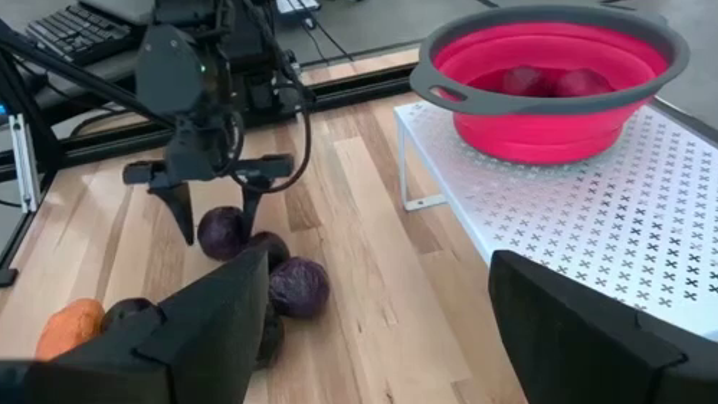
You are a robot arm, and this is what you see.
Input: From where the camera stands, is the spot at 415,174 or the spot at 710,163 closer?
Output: the spot at 710,163
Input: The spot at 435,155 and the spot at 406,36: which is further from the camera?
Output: the spot at 406,36
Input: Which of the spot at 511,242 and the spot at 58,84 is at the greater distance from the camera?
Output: the spot at 58,84
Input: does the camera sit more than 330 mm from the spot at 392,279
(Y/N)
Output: Y
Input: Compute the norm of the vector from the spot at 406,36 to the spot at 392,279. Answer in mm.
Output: 3059 mm
